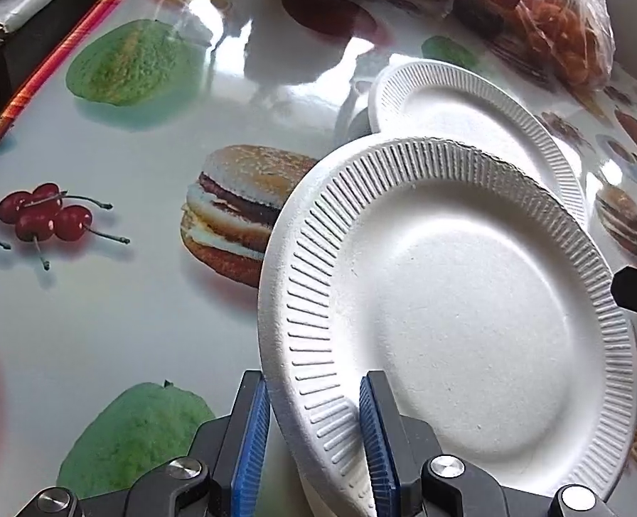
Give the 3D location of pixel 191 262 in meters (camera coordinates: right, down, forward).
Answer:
(-0.054, 0.001, 0.182)

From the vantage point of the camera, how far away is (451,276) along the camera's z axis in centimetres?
16.8

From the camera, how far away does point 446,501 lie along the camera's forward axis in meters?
0.07

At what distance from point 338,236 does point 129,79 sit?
169 mm

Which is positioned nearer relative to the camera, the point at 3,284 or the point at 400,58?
the point at 3,284

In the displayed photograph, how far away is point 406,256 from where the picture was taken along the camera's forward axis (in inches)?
6.48

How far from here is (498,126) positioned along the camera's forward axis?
0.30 meters

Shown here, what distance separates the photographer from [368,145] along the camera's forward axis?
0.16 meters

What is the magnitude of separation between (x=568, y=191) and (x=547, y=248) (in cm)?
12.2

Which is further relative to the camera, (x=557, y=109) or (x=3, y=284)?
(x=557, y=109)

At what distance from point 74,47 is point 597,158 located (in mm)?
452

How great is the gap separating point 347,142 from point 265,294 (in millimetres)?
147

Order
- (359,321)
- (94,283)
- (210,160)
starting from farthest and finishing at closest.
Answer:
(210,160), (94,283), (359,321)

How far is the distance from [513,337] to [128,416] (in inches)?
6.08

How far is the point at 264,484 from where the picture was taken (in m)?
0.15

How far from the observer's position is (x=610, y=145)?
395 mm

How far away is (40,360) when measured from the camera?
0.14 m

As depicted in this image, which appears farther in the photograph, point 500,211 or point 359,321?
point 500,211

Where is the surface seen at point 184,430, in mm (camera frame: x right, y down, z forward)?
(-50, 64, 148)

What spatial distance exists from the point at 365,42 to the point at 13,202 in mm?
272

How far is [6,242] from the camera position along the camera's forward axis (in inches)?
6.18

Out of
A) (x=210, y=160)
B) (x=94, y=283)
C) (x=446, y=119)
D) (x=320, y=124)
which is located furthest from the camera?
(x=446, y=119)

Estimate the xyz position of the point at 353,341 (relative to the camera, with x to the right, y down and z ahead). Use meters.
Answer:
(0.011, 0.026, 0.138)
